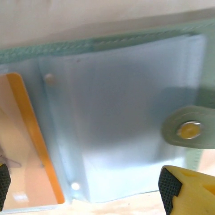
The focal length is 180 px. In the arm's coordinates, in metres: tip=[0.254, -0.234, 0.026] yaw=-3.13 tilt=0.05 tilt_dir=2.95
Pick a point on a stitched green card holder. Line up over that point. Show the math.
Stitched green card holder: pixel (76, 47)
Going straight down, the gripper lands at: (82, 161)
Gap right in the image ≈ -0.002 m
Gap up in the image ≈ 0.062 m
Image right, in the arm's axes = (cos(yaw), sin(yaw)) = (cos(-3.13), sin(-3.13)) = (-1.000, -0.012)
Image up, in the arm's axes = (-sin(yaw), cos(yaw)) = (0.012, -1.000)
Move = gap right · image right + gap up · image up = -0.002 · (-1.000, -0.012) + 0.062 · (0.012, -1.000) = (0.003, -0.062) m
Goal = tip + move = (0.254, -0.234) + (0.003, -0.062) = (0.257, -0.296) m
Distance to move = √(0.003² + (-0.062)²) = 0.062 m
Lined up to begin with (within 0.02 m)? 0.062 ≥ 0.02, so no
